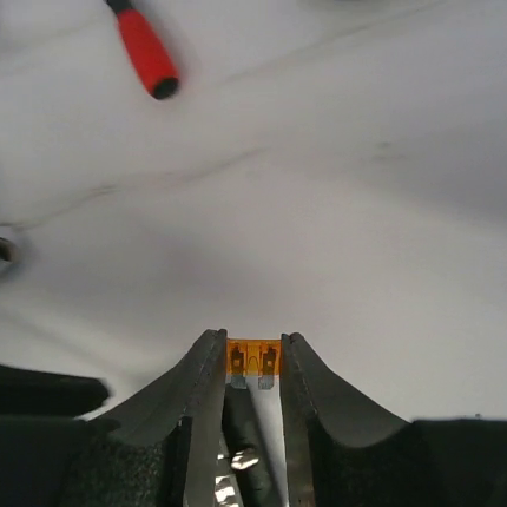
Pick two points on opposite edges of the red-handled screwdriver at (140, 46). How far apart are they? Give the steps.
Actual size ≈ 2.2 cm
Opposite edges: (128, 54), (158, 37)
Size in pixels = √((158 − 128)² + (54 − 37)²) = 34 px
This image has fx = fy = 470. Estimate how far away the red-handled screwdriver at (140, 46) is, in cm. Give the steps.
Distance = focal length × actual size ÷ size in pixels = 470 × 2.2 ÷ 34 = 30.4 cm
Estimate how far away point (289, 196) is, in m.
0.269
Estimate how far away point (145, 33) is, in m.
0.281
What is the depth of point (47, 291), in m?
0.328
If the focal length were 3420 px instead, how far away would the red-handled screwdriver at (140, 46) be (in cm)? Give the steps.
Distance = focal length × actual size ÷ size in pixels = 3420 × 2.2 ÷ 34 = 221.3 cm
